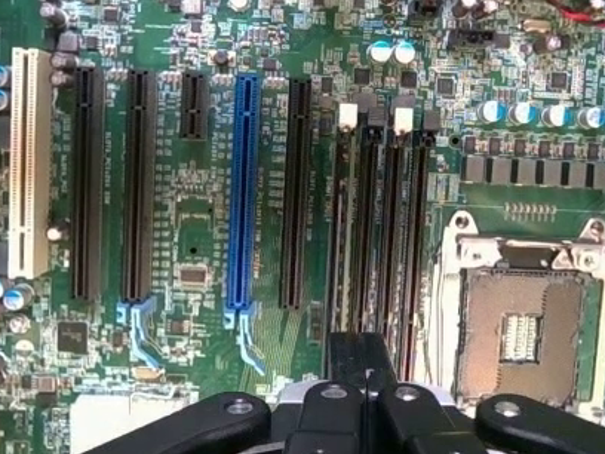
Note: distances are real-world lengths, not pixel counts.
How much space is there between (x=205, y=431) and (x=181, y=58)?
0.165 m

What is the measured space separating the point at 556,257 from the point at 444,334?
55mm

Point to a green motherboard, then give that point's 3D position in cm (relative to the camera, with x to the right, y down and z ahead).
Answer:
(208,45), at (-3.7, -7.1, 22.5)

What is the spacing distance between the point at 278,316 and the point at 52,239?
0.311 feet

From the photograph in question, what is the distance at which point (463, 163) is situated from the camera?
231 mm

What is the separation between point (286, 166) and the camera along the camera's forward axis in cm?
22.7

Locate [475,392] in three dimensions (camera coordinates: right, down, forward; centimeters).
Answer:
(7.1, 6.8, 24.4)

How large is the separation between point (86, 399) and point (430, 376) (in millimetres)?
139

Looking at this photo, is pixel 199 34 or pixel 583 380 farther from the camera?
pixel 583 380

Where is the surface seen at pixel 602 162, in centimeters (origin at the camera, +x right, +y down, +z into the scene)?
(12.2, -2.6, 23.4)

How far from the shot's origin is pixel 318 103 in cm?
22.9

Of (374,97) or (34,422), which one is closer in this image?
(374,97)

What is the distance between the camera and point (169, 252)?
237 millimetres

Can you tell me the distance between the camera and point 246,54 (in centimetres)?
22.6

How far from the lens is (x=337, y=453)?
0.294 feet

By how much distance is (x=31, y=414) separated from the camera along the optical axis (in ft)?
0.802

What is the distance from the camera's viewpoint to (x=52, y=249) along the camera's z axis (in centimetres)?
23.5
